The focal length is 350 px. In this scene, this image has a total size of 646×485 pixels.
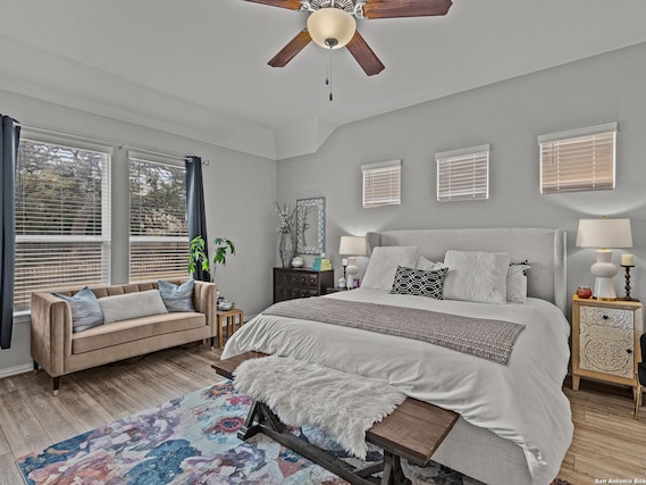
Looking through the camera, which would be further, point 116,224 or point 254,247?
point 254,247

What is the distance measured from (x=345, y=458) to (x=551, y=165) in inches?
127

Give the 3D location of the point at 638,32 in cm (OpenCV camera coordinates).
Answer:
(262, -174, 284)

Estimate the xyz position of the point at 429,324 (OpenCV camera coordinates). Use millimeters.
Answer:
(687, 524, 2224)

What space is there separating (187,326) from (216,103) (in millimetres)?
2721

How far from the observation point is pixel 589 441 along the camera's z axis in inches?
87.2

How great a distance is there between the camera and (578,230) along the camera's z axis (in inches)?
122

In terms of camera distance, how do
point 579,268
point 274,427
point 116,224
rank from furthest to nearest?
point 116,224 > point 579,268 > point 274,427

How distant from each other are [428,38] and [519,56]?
981 millimetres

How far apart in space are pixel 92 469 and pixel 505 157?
4.26 metres

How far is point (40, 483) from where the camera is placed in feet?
6.21

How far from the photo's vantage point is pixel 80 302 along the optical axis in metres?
3.32

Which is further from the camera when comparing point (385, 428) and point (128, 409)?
point (128, 409)

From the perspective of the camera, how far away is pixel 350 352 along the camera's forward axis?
6.90ft

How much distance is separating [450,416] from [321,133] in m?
4.26

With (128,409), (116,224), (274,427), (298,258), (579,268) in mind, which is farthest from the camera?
(298,258)

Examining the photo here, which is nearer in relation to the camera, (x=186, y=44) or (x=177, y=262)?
(x=186, y=44)

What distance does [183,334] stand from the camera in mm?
3839

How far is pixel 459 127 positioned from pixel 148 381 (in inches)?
164

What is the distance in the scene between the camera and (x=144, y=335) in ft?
11.5

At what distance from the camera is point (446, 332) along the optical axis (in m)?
2.05

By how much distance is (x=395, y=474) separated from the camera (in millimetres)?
1637

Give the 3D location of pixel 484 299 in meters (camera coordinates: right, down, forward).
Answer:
(1.44, 0.50, 3.07)
